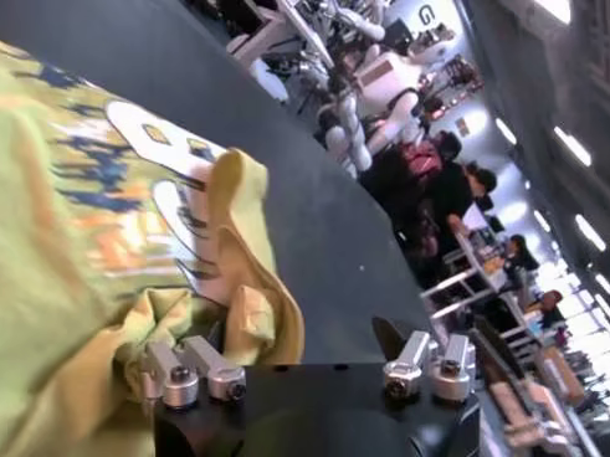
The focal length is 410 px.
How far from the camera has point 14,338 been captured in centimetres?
15.3

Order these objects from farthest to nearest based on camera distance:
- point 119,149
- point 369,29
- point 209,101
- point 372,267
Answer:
point 369,29, point 372,267, point 209,101, point 119,149

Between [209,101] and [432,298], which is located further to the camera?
[432,298]

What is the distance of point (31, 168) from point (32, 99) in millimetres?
54

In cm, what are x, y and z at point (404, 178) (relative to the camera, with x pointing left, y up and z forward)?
(-76.0, 38.5, 317.8)

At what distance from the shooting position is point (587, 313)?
15.522ft

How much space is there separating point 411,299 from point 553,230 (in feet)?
18.842

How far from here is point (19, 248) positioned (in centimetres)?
17.1

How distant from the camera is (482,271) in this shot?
10.617 ft

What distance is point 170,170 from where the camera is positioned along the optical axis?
0.923 ft

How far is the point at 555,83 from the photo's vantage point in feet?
19.565

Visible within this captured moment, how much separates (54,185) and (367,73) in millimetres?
2056

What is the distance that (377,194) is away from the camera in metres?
3.291

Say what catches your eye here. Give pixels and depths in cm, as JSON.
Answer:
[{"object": "shirt", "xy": [11, 224], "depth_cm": 17.3}]

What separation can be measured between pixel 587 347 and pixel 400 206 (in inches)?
120.06

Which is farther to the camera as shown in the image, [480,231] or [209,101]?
[480,231]

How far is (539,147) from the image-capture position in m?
6.065

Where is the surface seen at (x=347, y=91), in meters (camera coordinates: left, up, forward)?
(-0.175, 0.574, 1.720)
